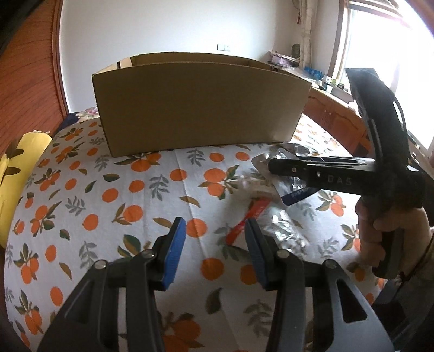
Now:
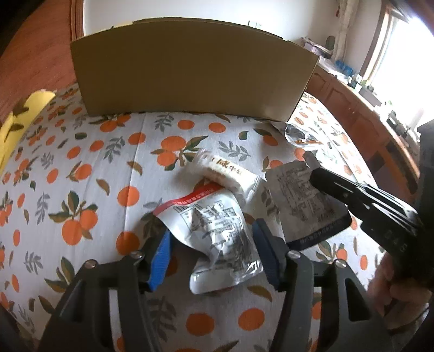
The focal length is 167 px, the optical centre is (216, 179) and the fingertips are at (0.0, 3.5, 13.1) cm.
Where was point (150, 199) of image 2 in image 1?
[218, 226]
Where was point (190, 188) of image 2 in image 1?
[246, 211]
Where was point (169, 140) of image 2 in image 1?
[210, 172]
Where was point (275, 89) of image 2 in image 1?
[281, 116]
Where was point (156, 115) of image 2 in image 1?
[185, 151]
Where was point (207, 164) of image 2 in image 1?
[255, 188]
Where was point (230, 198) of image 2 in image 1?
[281, 211]
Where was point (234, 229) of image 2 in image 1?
[294, 236]
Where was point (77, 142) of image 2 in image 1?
[110, 183]
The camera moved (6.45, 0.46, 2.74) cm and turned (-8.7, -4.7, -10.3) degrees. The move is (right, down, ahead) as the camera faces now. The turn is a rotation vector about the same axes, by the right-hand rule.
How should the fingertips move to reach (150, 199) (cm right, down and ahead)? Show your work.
Match in image 1: (218, 226)
Lens distortion: small
Corrected for the turn = (218, 226) rotated by (8.7, 4.7, 10.3) degrees = (225, 201)
Disparity in x = 225 - 150 = 75 px
Pixels from centre = 225 - 216 = 9 px
Depth = (focal length * move right - pixels from centre * move ahead) / disparity = (167 * 6.45 - 9 * 2.74) / 75 = (1077.15 - 24.66) / 75 = 1052.49 / 75 = 14.0 cm
Right of the camera ≈ -5.9 cm
Down from the camera ≈ 1.8 cm
From the fingertips = (right, down, depth) - fingertips = (-5.9, 1.8, 14.0) - (0.0, 3.5, 13.1) = (-5.9, -1.7, 0.9) cm
If I closed now, would that point be between the fingertips? no
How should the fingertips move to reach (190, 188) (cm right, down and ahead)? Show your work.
Match in image 1: (246, 211)
Lens distortion: small
Corrected for the turn = (246, 211) rotated by (8.7, 4.7, 10.3) degrees = (256, 192)
Disparity in x = 256 - 190 = 66 px
Pixels from centre = 256 - 216 = 40 px
Depth = (focal length * move right - pixels from centre * move ahead) / disparity = (167 * 6.45 - 40 * 2.74) / 66 = (1077.15 - 109.6) / 66 = 967.55 / 66 = 14.7 cm
Right of the camera = (x - centre x) * depth / focal length = (190 - 216) * 14.7 / 167 = -2.3 cm
Down from the camera = (y - centre y) * depth / focal length = (188 - 179) * 14.7 / 167 = 0.8 cm
From the fingertips = (right, down, depth) - fingertips = (-2.3, 0.8, 14.7) - (0.0, 3.5, 13.1) = (-2.3, -2.7, 1.6) cm
If I closed now, would that point be between the fingertips? no
